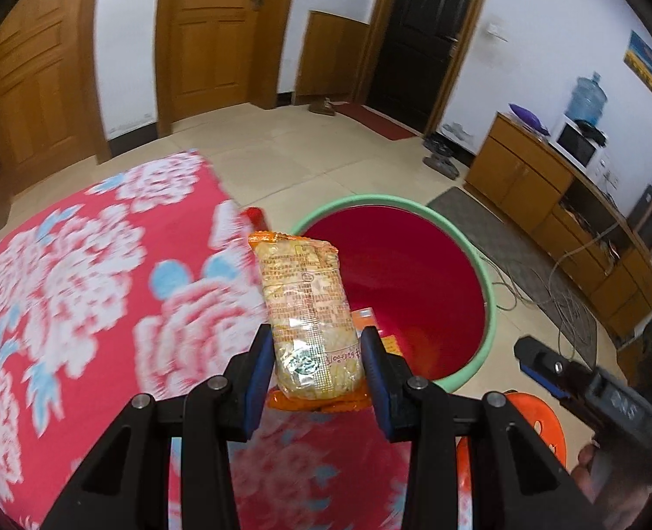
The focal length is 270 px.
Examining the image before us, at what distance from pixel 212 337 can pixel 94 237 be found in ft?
0.555

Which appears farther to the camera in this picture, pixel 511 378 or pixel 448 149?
pixel 448 149

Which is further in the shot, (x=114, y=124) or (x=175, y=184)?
(x=114, y=124)

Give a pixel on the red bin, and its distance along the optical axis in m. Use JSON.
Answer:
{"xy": [368, 200], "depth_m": 0.322}

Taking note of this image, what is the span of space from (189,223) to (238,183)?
104.9 cm

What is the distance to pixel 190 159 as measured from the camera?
28.7 cm

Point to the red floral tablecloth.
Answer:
(86, 280)

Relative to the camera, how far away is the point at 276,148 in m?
1.435

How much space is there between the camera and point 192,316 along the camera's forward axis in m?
0.166

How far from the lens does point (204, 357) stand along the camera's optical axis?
0.150 m

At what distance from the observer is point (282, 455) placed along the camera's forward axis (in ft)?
0.401

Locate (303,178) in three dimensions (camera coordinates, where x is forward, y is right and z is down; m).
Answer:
(1.278, -0.112, -0.432)

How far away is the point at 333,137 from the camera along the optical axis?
166.8 centimetres

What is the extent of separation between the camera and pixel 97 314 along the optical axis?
0.145 meters

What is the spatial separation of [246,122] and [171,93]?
1.965 ft

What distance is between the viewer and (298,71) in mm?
1766

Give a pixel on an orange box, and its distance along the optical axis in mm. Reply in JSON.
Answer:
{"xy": [364, 315], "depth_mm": 444}

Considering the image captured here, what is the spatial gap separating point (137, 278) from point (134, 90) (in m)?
1.624

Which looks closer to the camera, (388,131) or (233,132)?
(233,132)

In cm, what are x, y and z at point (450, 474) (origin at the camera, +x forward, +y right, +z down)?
(4.1, 2.8, 4.7)
